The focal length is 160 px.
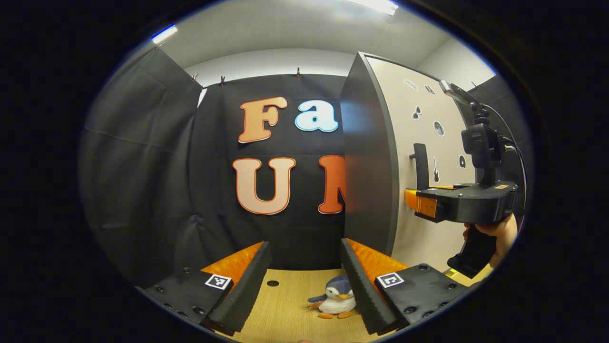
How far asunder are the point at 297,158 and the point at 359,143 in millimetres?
356

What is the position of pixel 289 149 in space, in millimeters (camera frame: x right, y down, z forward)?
(-67, -136, 754)

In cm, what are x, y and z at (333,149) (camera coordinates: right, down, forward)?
(15.8, -13.7, 75.5)

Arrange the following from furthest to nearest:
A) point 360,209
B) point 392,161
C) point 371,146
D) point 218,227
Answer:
point 218,227, point 360,209, point 371,146, point 392,161

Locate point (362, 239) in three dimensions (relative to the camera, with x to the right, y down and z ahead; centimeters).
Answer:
(18.1, 22.7, 39.5)

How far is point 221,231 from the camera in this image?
699 mm

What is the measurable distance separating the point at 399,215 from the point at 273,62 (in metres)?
1.287

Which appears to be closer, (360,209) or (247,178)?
(360,209)

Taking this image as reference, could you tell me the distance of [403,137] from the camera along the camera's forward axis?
0.267 meters

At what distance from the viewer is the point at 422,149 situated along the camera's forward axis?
0.705 feet

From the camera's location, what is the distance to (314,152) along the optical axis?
2.465 feet

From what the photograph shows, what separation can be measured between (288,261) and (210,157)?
0.765 m

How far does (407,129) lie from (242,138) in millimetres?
743

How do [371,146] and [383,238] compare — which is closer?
[383,238]

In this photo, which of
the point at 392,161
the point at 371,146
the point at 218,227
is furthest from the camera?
the point at 218,227

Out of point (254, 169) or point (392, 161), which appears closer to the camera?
point (392, 161)

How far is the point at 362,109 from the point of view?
384mm

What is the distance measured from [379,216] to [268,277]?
0.637 m

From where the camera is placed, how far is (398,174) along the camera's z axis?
0.263m

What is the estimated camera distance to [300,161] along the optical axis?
2.406 ft

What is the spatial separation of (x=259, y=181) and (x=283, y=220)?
0.810 ft

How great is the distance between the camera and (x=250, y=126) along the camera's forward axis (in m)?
0.764

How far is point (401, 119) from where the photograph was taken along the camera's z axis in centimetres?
27.0
